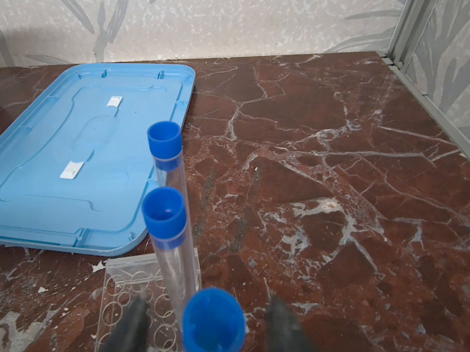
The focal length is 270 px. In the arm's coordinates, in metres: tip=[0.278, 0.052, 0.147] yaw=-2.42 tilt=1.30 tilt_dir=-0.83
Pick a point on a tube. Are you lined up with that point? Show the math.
Tube: pixel (164, 212)
Where the gripper would land, going straight down: (200, 308)
Error right in the image ≈ -0.012 m
Error up in the image ≈ 0.024 m
Image right, in the arm's axes = (cos(yaw), sin(yaw)) = (cos(-2.42), sin(-2.42)) = (-0.751, -0.661)
Image up, in the arm's axes = (-sin(yaw), cos(yaw)) = (0.661, -0.751)
Move = error right * image right + error up * image up = -0.012 * (-0.751, -0.661) + 0.024 * (0.661, -0.751) = (0.025, -0.010) m
New position = tip + move = (0.278, 0.052) + (0.025, -0.010) = (0.303, 0.042) m
Distance to move = sqrt(0.025^2 + (-0.010)^2) = 0.027 m
Lined up (within 0.02 m)? 0.027 >= 0.02, so no
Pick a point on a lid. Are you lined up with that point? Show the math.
Lid: pixel (51, 190)
Where the gripper would land, going straight down: (200, 308)
Error right in the image ≈ -0.185 m
Error up in the image ≈ 0.172 m
Image right, in the arm's axes = (cos(yaw), sin(yaw)) = (cos(-2.42), sin(-2.42)) = (-0.751, -0.661)
Image up, in the arm's axes = (-sin(yaw), cos(yaw)) = (0.661, -0.751)
Move = error right * image right + error up * image up = -0.185 * (-0.751, -0.661) + 0.172 * (0.661, -0.751) = (0.253, -0.007) m
New position = tip + move = (0.278, 0.052) + (0.253, -0.007) = (0.531, 0.045) m
Distance to move = sqrt(0.253^2 + (-0.007)^2) = 0.253 m
Lined up (within 0.02 m)? 0.253 >= 0.02, so no
